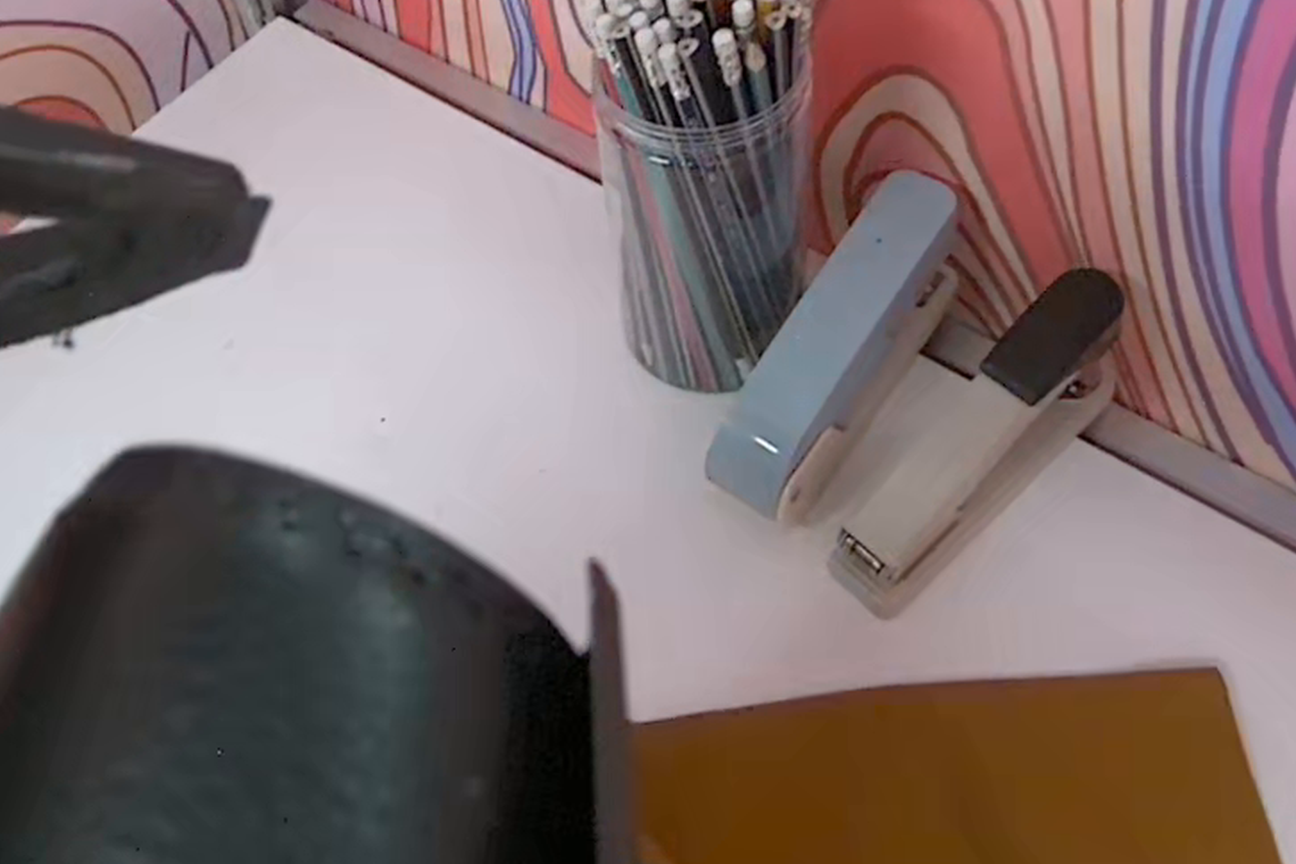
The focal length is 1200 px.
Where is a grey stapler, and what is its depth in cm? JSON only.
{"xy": [861, 324], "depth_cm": 48.9}
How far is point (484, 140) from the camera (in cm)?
67.1
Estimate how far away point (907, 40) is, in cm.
49.8
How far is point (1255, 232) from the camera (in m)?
0.45
